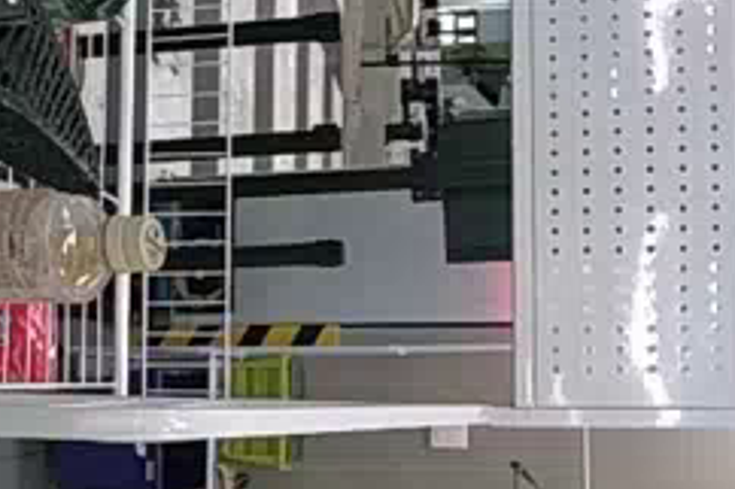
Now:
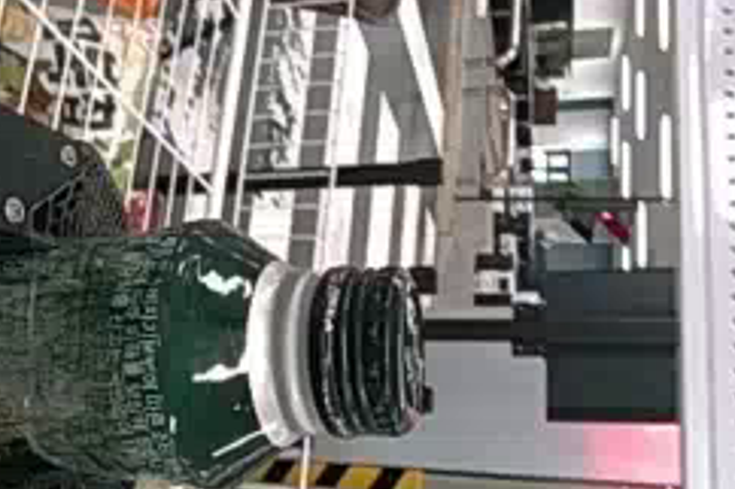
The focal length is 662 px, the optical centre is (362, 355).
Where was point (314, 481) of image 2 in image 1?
[238, 342]
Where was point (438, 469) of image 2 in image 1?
[354, 322]
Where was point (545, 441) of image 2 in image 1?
[452, 288]
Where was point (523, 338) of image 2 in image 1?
[420, 185]
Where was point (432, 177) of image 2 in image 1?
[331, 33]
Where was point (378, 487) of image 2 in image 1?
[299, 341]
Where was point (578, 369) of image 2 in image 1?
[464, 210]
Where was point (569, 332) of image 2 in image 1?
[454, 176]
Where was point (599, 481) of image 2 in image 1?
[499, 321]
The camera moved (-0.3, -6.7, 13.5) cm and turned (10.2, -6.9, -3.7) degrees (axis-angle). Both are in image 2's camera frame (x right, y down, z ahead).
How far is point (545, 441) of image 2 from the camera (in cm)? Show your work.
Same point in image 1: (452, 288)
Lens distortion: small
Without the rotation = (452, 288) rotated by (-10.2, 6.9, 3.7) degrees = (535, 415)
Disparity in y = 415 - 441 = -26 px
Pixels from centre = 415 - 355 = 60 px
Depth = (focal length · move down - pixels from centre · move ahead) / disparity = (662 · (-6.7) - 60 · 13.5) / (-26) = (-4435.4 - 810) / (-26) = -5245.4 / (-26) = 201.7 cm
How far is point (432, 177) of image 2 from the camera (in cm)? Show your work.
Same point in image 1: (331, 33)
Lens distortion: small
Without the rotation = (331, 33) rotated by (-10.2, 6.9, 3.7) degrees = (426, 169)
Disparity in y = 169 - 177 = -8 px, too small to triangulate
Depth ≈ 176.7 cm
